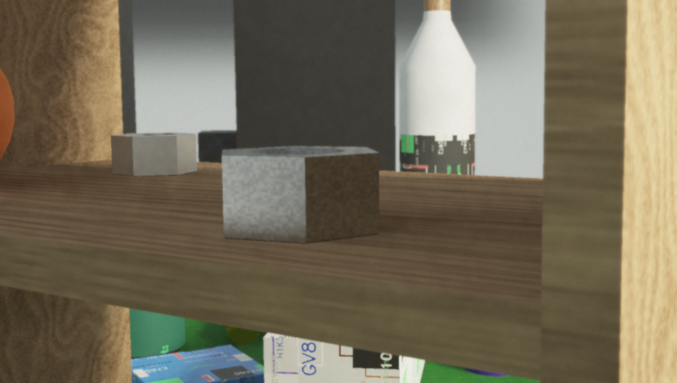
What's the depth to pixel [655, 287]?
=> 0.164 m
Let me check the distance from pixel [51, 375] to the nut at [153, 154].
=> 0.148 m
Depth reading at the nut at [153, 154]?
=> 0.396 m
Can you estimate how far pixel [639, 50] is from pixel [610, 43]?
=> 0.007 m
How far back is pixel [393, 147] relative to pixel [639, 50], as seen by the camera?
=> 3.059 m
